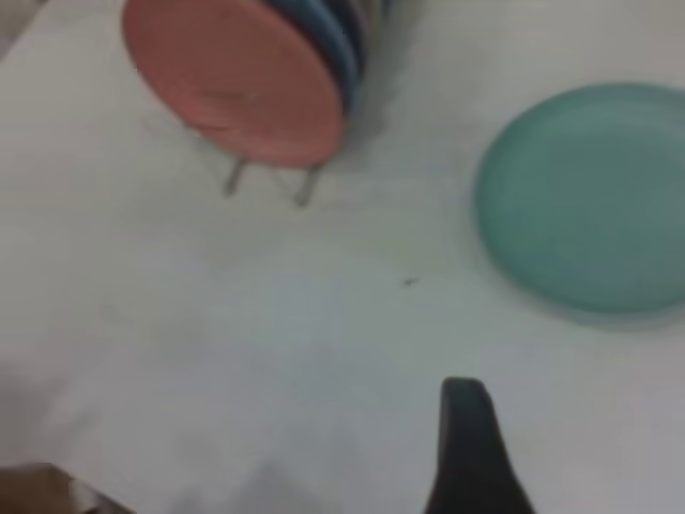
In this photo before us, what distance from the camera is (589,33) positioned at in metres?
0.59

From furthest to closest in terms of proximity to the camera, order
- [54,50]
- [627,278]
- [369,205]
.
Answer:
1. [54,50]
2. [369,205]
3. [627,278]

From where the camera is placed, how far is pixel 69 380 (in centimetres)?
58.7

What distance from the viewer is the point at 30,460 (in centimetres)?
55.8

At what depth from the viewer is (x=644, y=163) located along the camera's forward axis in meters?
0.50

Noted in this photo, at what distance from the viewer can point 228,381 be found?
532 millimetres

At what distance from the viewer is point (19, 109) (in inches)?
32.67

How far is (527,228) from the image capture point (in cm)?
50.6

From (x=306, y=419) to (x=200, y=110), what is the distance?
29.8 centimetres

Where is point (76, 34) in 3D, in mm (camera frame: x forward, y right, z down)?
(874, -346, -303)

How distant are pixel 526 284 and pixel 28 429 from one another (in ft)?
1.45

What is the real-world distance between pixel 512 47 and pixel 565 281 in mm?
254

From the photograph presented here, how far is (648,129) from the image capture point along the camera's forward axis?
508mm

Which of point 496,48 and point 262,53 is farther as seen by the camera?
point 496,48

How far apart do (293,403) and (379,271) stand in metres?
0.13

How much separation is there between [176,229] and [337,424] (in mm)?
268

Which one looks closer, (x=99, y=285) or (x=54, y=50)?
(x=99, y=285)

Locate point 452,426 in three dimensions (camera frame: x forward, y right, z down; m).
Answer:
(0.105, 0.018, 0.026)

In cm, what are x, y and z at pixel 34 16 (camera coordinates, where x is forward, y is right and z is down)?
(93.8, -43.1, -35.2)

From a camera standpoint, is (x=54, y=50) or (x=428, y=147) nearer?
(x=428, y=147)

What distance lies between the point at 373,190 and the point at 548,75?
0.607 feet

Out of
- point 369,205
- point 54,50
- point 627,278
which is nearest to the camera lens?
point 627,278

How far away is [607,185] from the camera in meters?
0.50
